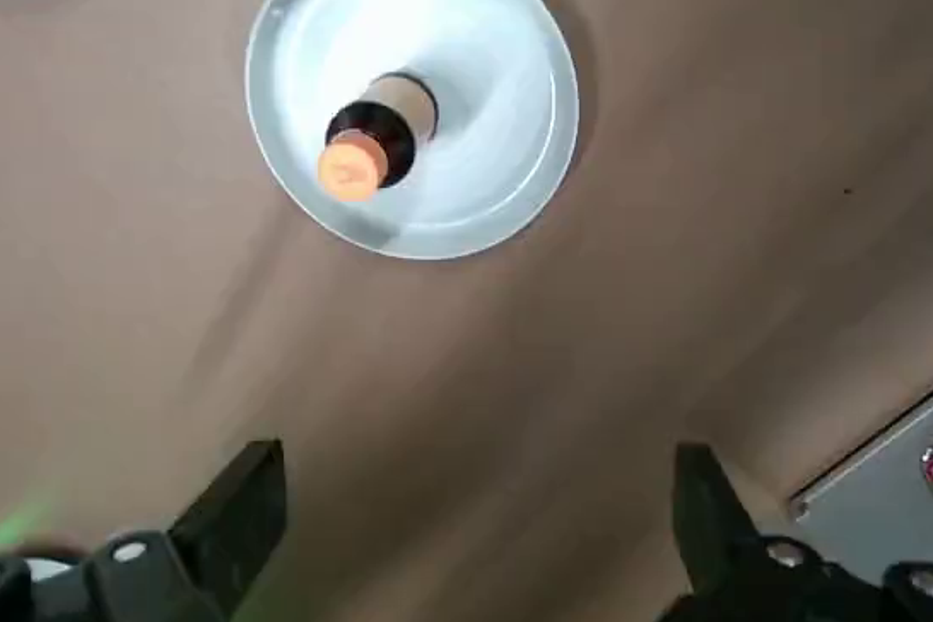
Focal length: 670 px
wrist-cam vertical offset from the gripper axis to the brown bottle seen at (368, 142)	3.0 in up
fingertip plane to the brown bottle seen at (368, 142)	5.8 in
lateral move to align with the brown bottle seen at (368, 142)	2.4 in left
